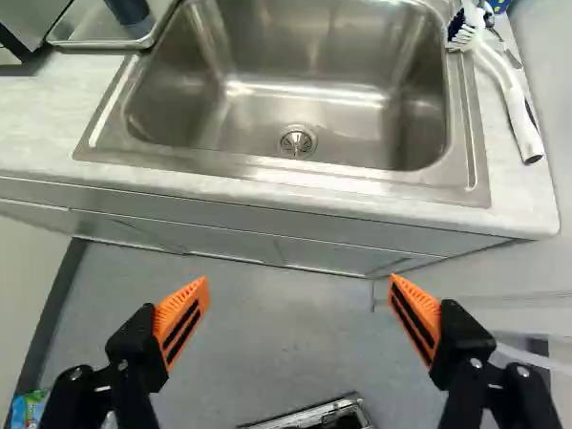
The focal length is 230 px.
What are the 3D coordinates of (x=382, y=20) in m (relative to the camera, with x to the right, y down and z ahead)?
(0.192, -0.384, 0.465)

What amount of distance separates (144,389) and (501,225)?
419 mm

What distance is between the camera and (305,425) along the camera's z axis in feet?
2.82

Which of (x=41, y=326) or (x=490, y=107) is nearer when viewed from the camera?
(x=490, y=107)

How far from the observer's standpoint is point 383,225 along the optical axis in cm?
35.6

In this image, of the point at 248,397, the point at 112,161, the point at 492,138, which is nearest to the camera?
the point at 492,138

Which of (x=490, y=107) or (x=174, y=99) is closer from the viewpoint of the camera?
(x=490, y=107)

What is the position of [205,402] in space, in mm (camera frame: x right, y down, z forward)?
(-323, 758, 878)

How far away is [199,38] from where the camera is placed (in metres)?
0.53

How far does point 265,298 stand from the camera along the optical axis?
1015mm

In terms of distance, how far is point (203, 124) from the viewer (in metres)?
0.60

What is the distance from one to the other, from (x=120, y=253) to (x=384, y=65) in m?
1.24

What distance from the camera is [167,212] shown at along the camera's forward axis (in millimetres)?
454

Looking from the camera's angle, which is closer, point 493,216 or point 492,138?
point 493,216

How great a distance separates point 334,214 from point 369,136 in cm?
34.0

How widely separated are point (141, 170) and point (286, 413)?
40.10 inches

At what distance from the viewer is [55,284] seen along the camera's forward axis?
3.192 ft

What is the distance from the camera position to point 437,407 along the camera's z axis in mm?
830

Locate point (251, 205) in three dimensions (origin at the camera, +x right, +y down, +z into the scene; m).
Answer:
(-0.054, -0.012, 0.366)

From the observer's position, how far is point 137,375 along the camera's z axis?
99 mm

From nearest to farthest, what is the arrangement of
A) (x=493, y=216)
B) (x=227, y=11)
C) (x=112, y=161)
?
(x=493, y=216)
(x=112, y=161)
(x=227, y=11)

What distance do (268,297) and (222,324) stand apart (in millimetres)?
229

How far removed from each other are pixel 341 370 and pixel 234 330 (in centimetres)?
48.3
